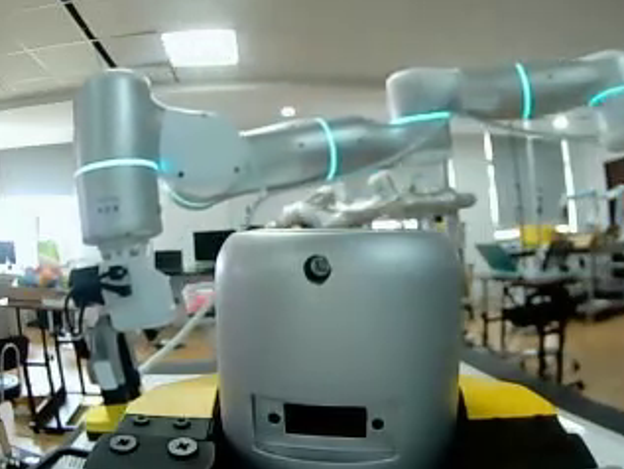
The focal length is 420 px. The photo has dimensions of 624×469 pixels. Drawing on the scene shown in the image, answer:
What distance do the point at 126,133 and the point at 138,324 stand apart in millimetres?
200

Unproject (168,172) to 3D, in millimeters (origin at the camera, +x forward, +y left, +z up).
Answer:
(470, 171, 71)

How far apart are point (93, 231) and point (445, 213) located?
2.001m

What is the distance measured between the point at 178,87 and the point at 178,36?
38.17 inches

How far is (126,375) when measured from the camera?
0.427 metres

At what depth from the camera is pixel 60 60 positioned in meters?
2.966

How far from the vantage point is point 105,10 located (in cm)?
238.3

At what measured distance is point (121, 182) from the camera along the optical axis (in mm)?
399

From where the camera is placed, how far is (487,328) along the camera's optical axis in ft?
8.582

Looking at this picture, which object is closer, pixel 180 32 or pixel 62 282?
pixel 62 282

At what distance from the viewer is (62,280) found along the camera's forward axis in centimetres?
202.2

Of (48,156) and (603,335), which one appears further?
(48,156)

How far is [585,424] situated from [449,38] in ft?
11.135

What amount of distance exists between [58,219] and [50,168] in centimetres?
65.5

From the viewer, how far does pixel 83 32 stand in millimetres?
2602

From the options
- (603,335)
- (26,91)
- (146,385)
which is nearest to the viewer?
(146,385)

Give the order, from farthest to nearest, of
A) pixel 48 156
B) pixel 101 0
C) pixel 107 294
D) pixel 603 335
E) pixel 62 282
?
pixel 48 156 > pixel 603 335 > pixel 101 0 > pixel 62 282 > pixel 107 294

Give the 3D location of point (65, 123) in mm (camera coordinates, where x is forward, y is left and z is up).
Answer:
(4161, 2921, 1227)

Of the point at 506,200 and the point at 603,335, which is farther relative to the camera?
the point at 506,200

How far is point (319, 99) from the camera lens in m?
4.274

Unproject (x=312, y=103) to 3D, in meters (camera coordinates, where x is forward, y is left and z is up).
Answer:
(4.357, 0.012, 1.411)

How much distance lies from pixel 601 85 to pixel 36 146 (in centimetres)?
571.0

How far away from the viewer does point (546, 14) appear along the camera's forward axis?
2536mm
